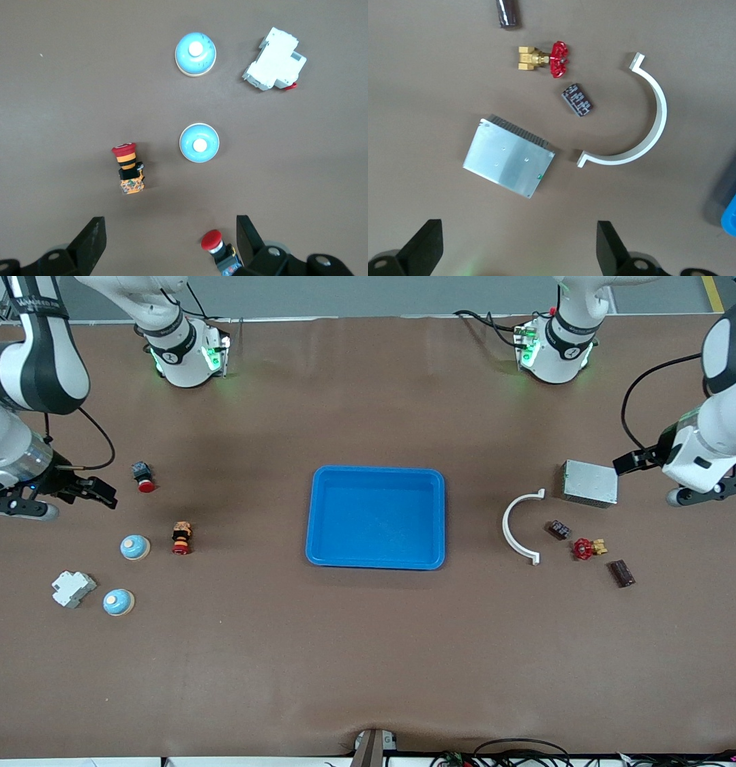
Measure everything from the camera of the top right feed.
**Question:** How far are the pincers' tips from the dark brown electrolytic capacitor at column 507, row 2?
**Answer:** 325 millimetres

